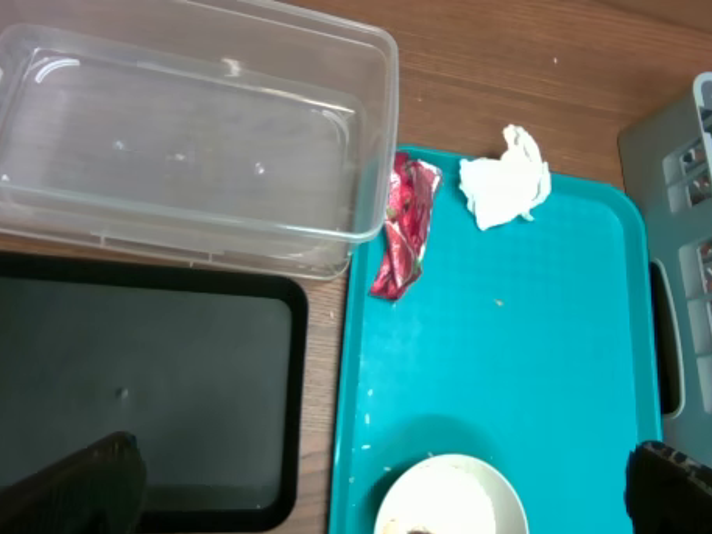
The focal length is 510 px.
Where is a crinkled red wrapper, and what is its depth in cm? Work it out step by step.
Pixel: (415, 178)
Edges: (391, 300), (419, 161)
Apparent size = sqrt((419 - 391)^2 + (300 - 161)^2) = 142 px
Physical size ≈ 12.9 cm
Depth = focal length * physical size / apparent size = 510 * 12.9 / 142 = 46.3 cm
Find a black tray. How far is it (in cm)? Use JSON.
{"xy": [55, 351], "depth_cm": 37.9}
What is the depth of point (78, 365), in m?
0.380
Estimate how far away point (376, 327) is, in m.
0.441
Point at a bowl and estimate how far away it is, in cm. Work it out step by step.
Pixel: (440, 491)
Edges: (380, 507), (522, 507)
Apparent size = 522 - 380 = 142 px
Physical size ≈ 11.0 cm
Depth = focal length * physical size / apparent size = 510 * 11.0 / 142 = 39.5 cm
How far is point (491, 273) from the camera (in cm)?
48.2
